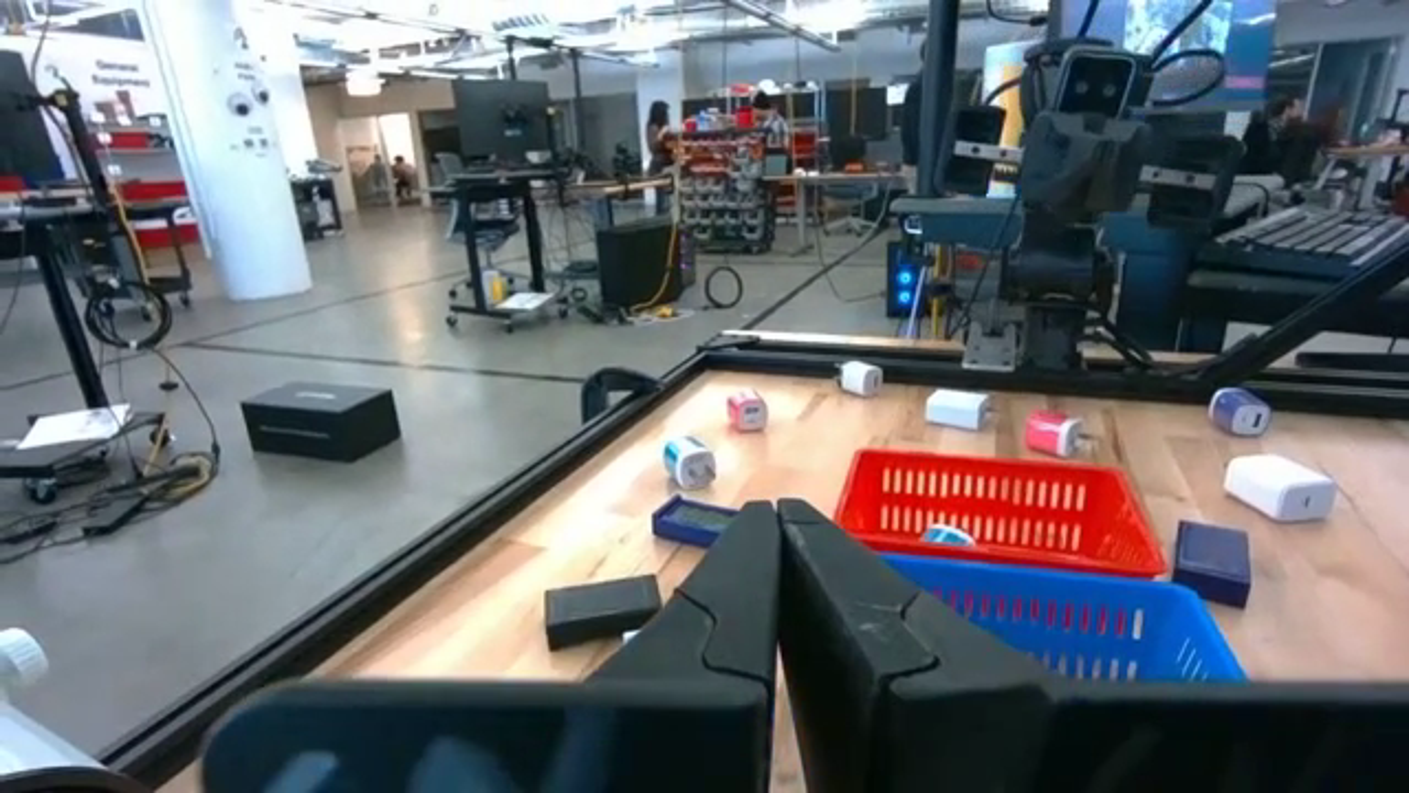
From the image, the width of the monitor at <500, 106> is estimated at 0.47 meters.
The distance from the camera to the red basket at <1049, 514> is 0.43 meters.
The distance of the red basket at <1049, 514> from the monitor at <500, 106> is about 3.82 meters.
